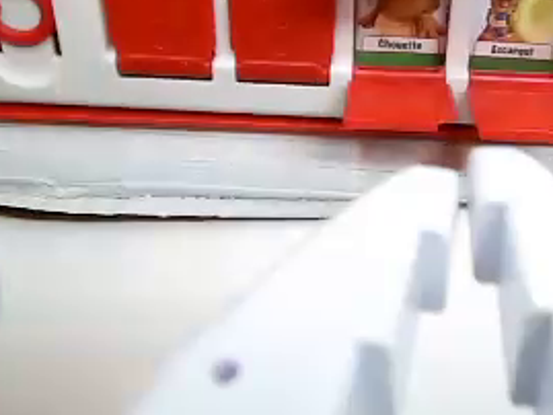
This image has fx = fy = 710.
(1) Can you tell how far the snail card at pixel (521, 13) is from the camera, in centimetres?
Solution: 18.2
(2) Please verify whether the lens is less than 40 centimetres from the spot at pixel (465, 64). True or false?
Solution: true
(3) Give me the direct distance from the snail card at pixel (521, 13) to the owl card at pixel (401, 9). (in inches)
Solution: 1.3
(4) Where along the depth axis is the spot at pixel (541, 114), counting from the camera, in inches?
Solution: 6.9
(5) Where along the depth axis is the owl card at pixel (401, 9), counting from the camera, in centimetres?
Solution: 18.6
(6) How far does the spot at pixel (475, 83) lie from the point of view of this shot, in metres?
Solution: 0.187
